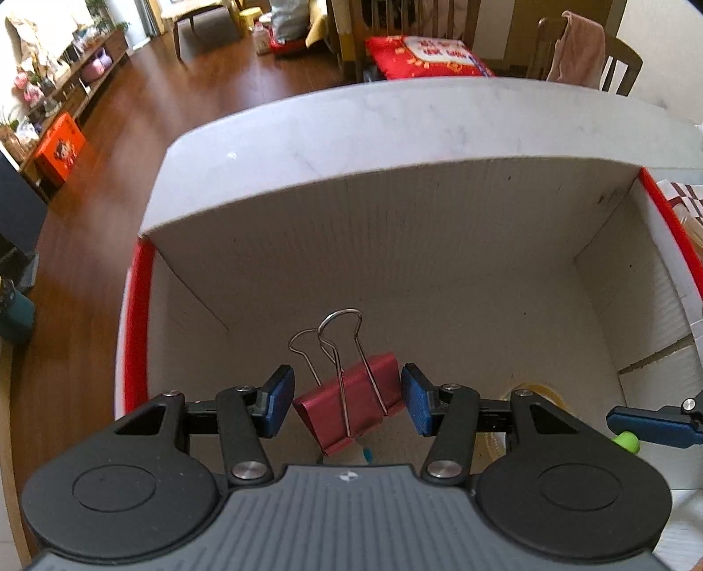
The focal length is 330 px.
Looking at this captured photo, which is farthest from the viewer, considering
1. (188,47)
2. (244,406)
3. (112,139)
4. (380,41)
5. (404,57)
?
(188,47)

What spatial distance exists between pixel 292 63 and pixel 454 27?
1.090m

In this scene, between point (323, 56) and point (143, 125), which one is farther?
point (323, 56)

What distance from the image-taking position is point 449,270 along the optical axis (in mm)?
207

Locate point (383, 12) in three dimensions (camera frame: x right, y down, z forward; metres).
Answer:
(0.158, -1.302, 1.182)

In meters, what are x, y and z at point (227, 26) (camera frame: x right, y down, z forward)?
(-1.218, -2.598, 2.400)

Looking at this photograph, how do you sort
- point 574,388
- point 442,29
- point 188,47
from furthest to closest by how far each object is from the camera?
point 188,47 > point 442,29 > point 574,388

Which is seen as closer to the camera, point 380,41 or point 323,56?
point 380,41

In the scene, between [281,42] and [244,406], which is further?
[281,42]

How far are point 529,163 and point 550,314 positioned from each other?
0.400ft

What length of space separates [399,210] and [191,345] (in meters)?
0.122

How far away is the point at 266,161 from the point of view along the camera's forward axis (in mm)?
294

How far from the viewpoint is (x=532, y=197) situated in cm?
15.6

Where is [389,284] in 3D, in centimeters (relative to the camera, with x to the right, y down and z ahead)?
(2.4, -0.1, 20.7)

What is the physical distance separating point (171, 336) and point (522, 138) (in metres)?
0.362

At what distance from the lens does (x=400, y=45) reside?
0.788 meters

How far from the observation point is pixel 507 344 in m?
0.201

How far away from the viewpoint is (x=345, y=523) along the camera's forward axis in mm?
42

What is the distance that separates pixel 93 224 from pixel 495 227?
5.840ft

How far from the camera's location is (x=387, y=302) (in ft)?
0.714

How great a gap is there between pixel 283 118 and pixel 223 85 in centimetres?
198.4

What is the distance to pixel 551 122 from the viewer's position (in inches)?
12.41

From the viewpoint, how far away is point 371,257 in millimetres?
179
